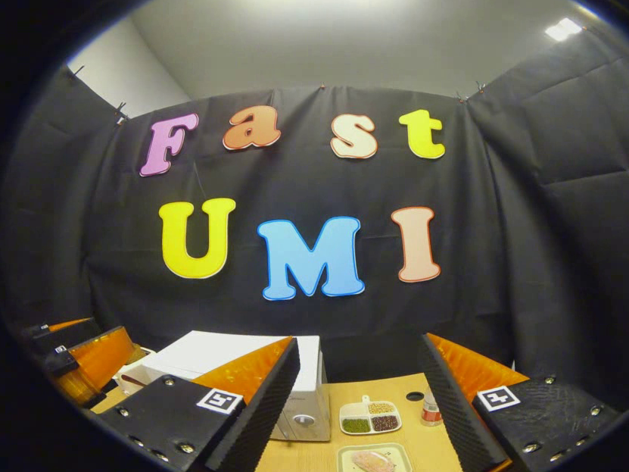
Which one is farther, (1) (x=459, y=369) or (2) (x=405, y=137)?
(2) (x=405, y=137)

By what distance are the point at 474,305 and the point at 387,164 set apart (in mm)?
708

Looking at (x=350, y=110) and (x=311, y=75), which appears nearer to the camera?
(x=350, y=110)

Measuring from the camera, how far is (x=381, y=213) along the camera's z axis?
0.84 meters

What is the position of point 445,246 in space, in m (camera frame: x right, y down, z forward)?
(0.491, 0.046, 0.814)

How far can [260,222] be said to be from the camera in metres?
0.83

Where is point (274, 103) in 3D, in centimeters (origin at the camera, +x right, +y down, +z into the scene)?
(-20.1, -64.3, 89.5)

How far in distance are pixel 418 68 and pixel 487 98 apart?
130.8 cm

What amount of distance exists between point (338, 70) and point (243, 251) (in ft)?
6.42

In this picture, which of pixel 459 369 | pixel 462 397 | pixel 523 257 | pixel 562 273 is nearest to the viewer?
pixel 462 397

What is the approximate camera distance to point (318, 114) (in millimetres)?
893

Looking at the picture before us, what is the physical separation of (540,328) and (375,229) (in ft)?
2.29

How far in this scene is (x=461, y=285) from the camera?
2.590ft

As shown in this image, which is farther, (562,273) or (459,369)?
(562,273)

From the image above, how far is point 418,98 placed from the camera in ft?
2.97

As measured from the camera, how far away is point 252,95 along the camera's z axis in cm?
90.0

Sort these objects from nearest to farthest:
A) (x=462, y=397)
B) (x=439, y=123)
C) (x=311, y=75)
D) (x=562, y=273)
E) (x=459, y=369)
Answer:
(x=462, y=397) < (x=459, y=369) < (x=562, y=273) < (x=439, y=123) < (x=311, y=75)

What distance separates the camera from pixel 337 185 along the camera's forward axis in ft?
2.80

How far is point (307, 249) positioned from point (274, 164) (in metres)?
0.38

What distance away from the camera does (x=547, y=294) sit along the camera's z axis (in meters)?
0.44

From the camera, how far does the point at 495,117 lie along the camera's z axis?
2.157 feet

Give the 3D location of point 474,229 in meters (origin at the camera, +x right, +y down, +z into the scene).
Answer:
(0.603, -0.028, 0.775)

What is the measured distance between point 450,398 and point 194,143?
1092mm
